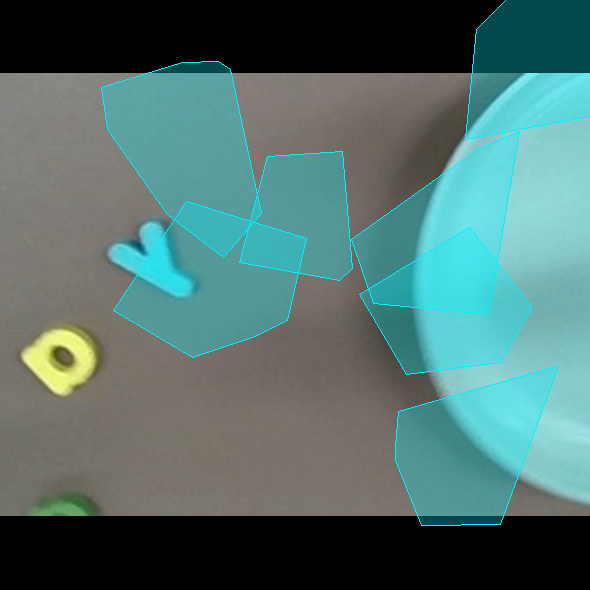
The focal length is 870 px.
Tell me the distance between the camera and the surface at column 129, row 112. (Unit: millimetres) Around 336 mm
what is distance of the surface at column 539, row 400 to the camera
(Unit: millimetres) Around 364 mm
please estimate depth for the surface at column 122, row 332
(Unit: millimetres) Around 364 mm
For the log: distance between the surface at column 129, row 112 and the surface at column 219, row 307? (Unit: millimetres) Around 86 mm
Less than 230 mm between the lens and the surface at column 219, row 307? Nope
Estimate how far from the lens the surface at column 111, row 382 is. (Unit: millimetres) Around 371 mm
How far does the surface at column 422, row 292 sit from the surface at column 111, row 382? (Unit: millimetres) Around 137 mm
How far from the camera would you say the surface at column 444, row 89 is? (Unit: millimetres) Around 332 mm
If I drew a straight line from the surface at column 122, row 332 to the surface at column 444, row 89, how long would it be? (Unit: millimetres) Around 163 mm
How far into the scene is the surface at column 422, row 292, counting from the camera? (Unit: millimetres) Around 326 mm
